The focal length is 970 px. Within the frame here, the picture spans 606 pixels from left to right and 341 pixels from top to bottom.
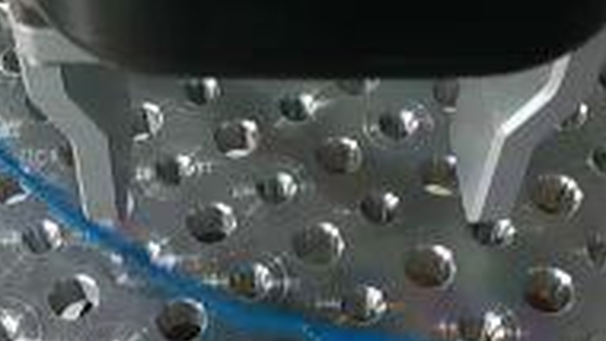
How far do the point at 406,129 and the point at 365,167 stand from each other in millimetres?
13

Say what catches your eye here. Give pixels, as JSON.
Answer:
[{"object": "blue cable", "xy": [304, 323]}]

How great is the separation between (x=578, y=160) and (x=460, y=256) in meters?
0.032

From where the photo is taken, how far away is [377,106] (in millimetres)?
194

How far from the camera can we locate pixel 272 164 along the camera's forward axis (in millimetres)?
186

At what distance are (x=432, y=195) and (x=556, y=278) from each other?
0.085ft

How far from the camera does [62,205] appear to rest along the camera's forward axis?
181mm

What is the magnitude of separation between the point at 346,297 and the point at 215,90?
0.052 meters

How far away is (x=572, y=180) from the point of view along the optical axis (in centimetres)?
18.5

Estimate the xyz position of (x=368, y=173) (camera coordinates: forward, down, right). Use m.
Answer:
(0.185, 0.001, 0.012)

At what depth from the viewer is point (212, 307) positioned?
169mm

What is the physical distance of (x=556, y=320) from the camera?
0.169 metres

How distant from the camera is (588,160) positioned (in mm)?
188

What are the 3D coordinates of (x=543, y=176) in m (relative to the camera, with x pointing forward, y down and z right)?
(0.186, 0.001, 0.045)

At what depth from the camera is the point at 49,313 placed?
0.168 meters
